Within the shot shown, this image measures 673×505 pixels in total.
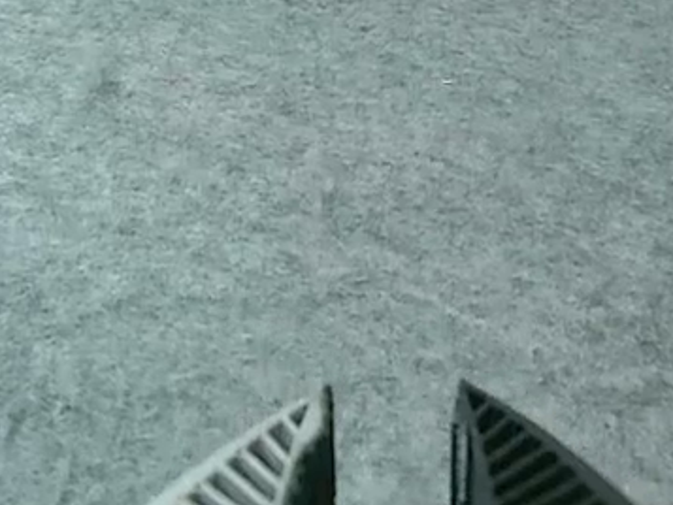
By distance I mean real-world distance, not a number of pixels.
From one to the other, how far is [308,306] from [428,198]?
0.05 meters

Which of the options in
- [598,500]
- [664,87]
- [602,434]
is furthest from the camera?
[664,87]

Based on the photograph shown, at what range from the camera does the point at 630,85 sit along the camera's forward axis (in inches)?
11.68

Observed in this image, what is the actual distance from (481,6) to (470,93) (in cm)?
4.8

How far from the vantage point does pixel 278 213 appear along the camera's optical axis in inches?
9.96

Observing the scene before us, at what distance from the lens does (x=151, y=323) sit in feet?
0.75

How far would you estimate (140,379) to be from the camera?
0.715 feet

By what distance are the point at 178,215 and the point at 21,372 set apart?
0.199 feet

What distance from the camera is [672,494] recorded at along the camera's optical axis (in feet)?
0.67

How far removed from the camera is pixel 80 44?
296 millimetres

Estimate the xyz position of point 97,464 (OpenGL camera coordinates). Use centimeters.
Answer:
(-5.5, -4.9, -20.4)

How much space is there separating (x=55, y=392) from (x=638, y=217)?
174 millimetres

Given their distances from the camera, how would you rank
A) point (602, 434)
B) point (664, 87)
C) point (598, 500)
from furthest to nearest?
point (664, 87), point (602, 434), point (598, 500)

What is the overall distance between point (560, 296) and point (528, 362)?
0.03 metres

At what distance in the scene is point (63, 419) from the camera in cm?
21.1

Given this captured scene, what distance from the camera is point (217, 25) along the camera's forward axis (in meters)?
0.30

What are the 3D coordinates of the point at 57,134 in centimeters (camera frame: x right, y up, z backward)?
(-8.3, 3.5, -27.0)

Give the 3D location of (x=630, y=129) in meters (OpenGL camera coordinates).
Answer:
(0.100, 0.042, -0.283)

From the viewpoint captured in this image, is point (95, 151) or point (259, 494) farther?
point (95, 151)

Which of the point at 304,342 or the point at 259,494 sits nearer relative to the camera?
the point at 259,494

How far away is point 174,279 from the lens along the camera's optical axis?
0.24 m

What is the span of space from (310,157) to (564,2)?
5.09 inches

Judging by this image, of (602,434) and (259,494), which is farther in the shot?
(602,434)
